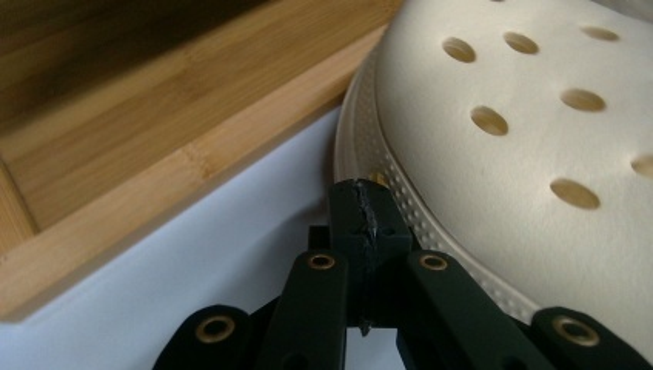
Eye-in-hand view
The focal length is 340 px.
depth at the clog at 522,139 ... 83 mm
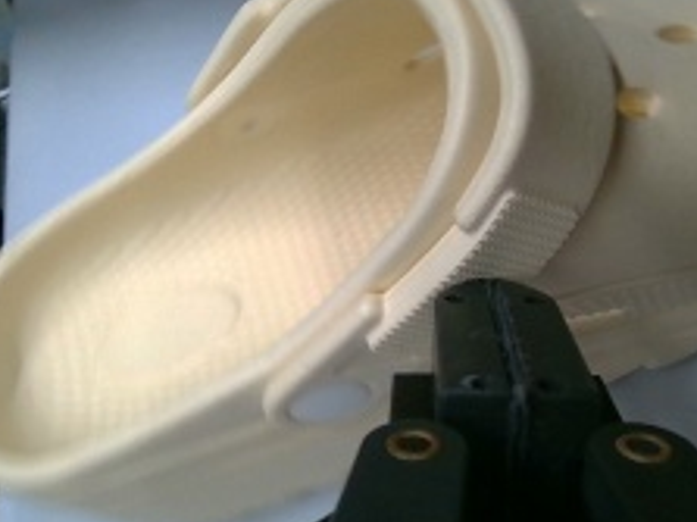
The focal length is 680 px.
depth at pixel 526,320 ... 90 mm
